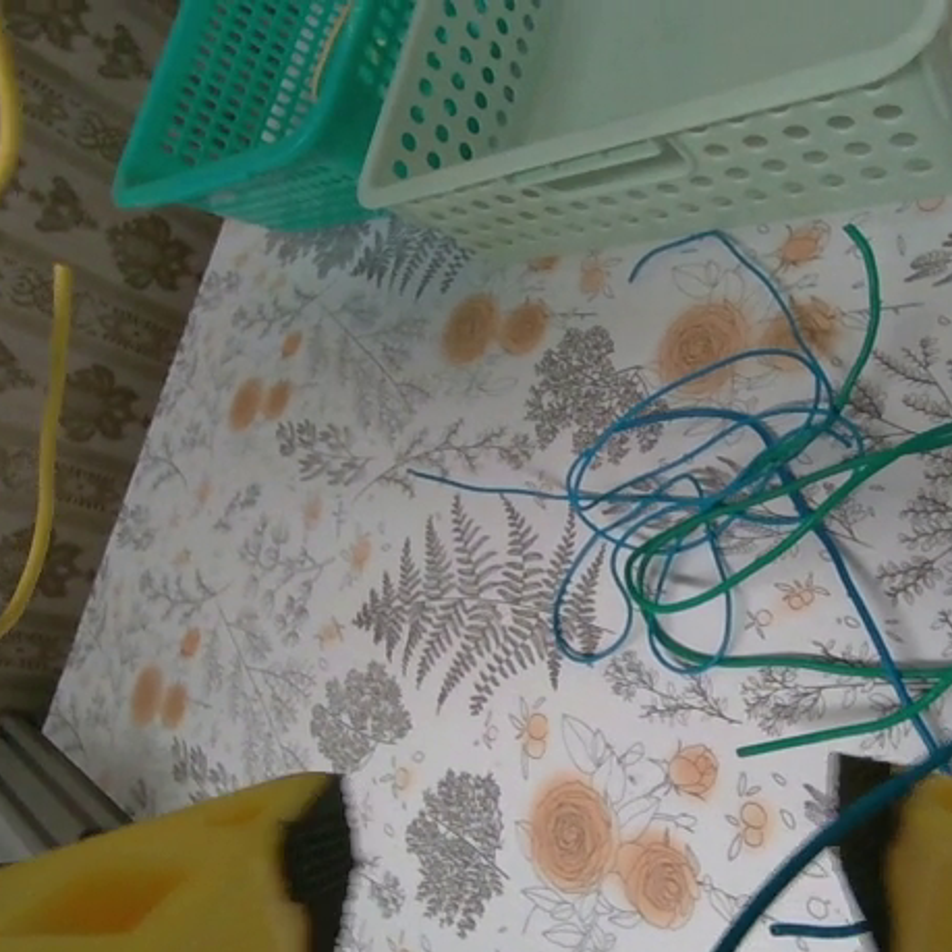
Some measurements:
Prompt: Left of the end effector or right of it, where's the floral table cover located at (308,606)?
Response: Going by the photo, left.

Prompt: Forward gap along the tool axis between gripper tips and the pale mint basket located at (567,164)?
Response: 24.6 cm more.

Prompt: Before grasping the pale mint basket, what lateral and vertical alignment move is needed?
Response: 0.7 cm to the left and 5.7 cm up.

Prompt: What is the remaining forward travel for the fingers to reach the floral table cover?
Response: Estimated 30.7 cm.

